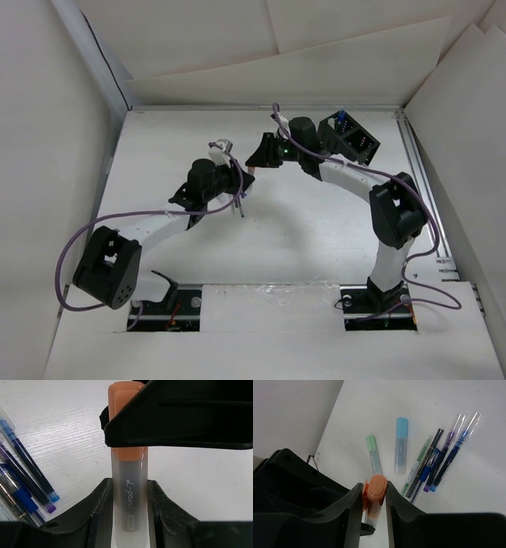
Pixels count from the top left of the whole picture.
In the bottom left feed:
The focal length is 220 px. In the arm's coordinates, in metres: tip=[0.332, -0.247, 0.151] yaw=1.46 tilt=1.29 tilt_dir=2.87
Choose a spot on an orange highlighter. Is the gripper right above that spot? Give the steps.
Orange highlighter: pixel (126, 458)
Spot straight below the gripper: (131, 484)
Gap right in the picture ~ -0.014 m
Gap up in the picture ~ 0.009 m
Picture right, in the arm's axes = (cos(yaw), sin(yaw)) = (cos(1.46), sin(1.46)) = (0.111, 0.994)
Picture up, in the arm's axes = (-sin(yaw), cos(yaw)) = (-0.994, 0.111)
Move = gap right * picture right + gap up * picture up = -0.014 * (0.111, 0.994) + 0.009 * (-0.994, 0.111) = (-0.010, -0.013) m
Goal = tip + move = (0.332, -0.247) + (-0.010, -0.013) = (0.322, -0.260) m
Distance to move = sqrt((-0.010)**2 + (-0.013)**2) = 0.016 m
Lined up (within 0.02 m)? 0.016 < 0.02, so yes
